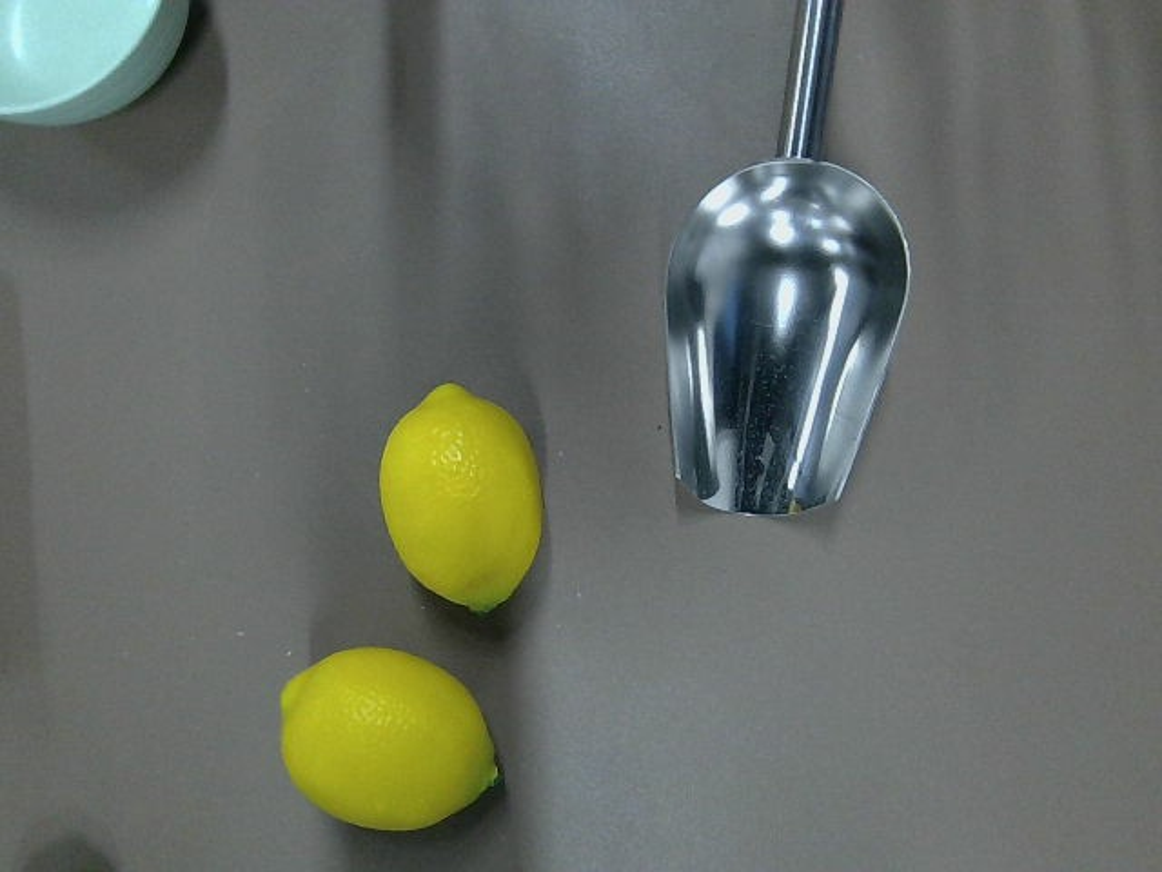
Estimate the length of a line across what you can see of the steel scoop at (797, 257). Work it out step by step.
Actual size: about 9.5 cm
Edge pixels: (673, 247), (910, 267)
Size in pixels = sqrt((910 - 673)^2 + (267 - 247)^2) = 238 px
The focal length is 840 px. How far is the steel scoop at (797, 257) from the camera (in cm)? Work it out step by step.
Depth = focal length * actual size / size in pixels = 840 * 9.5 / 238 = 33.5 cm
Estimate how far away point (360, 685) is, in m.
0.330
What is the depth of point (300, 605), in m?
0.385
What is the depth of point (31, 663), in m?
0.390
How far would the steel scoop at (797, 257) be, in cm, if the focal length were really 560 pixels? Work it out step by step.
Depth = focal length * actual size / size in pixels = 560 * 9.5 / 238 = 22.4 cm
